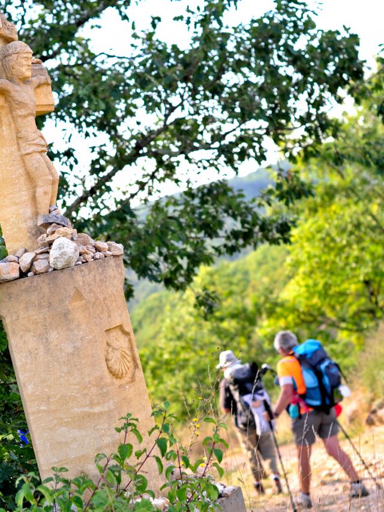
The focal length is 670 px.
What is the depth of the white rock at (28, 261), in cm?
393.6
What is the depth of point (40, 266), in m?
3.918
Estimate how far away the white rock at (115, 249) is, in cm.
426.6
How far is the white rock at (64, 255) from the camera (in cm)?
390.4
